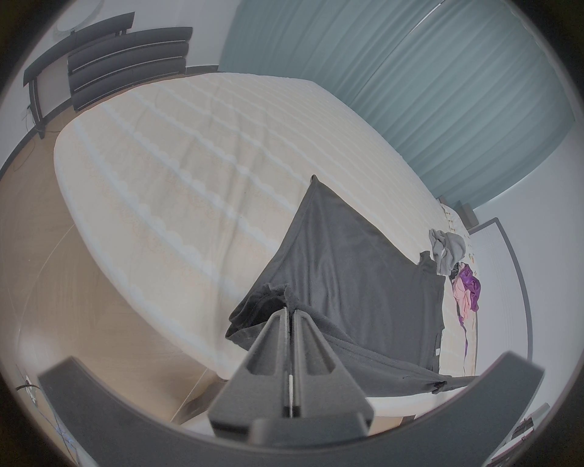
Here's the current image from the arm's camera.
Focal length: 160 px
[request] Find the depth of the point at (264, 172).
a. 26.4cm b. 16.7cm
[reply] a. 26.4cm
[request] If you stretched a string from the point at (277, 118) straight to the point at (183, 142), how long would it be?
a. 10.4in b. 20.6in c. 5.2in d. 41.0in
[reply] a. 10.4in
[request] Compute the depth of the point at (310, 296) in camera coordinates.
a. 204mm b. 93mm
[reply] a. 204mm
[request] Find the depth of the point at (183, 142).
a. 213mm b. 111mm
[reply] a. 213mm
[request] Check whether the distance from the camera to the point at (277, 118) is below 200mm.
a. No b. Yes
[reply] a. No
